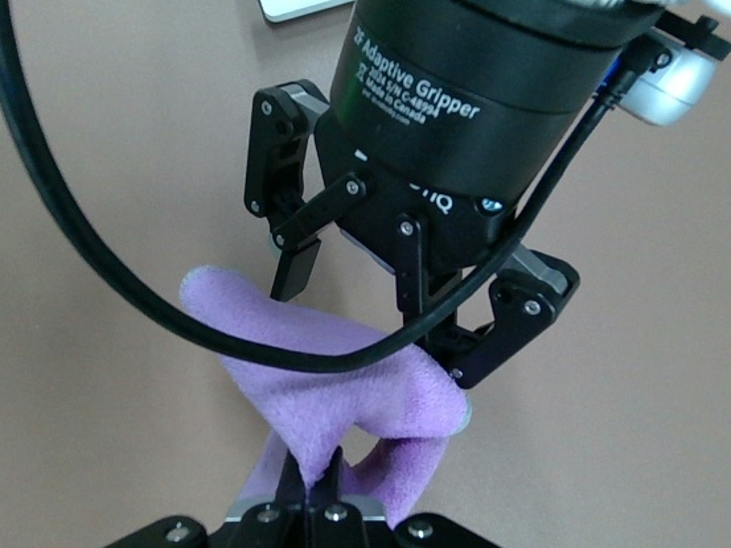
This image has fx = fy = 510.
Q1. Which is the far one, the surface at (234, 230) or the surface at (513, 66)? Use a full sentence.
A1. Between the surface at (234, 230) and the surface at (513, 66), the object deeper in the scene is the surface at (234, 230).

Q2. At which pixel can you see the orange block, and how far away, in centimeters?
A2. I don't see the orange block anywhere in the frame.

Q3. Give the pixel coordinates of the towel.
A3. (311, 408)

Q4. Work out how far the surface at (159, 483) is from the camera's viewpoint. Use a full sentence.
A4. Measured from the camera, the surface at (159, 483) is 41.2 centimetres away.

